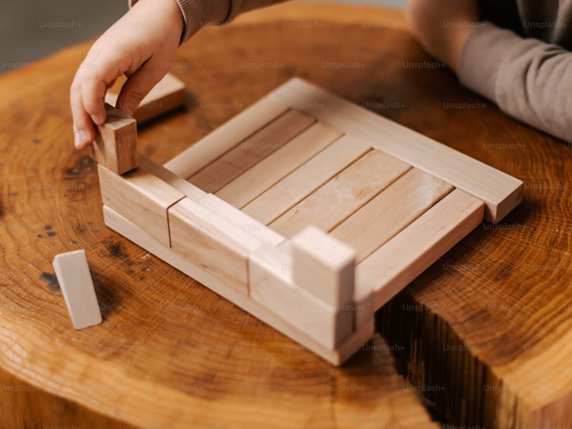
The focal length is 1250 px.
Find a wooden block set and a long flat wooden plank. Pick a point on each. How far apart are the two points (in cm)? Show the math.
Wooden block set: at (301, 211), depth ≈ 68.8 cm
Long flat wooden plank: at (235, 293), depth ≈ 65.5 cm
Difference in the image plane ≈ 5.6 cm
Depth difference = 68.8 - 65.5 = 3.3 cm
Total distance = √(difference in the image plane² + depth difference²) = √(5.6² + 3.3²) = 6.5 cm
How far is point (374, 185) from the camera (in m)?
0.70
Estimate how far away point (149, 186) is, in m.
0.67
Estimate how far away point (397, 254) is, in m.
0.66
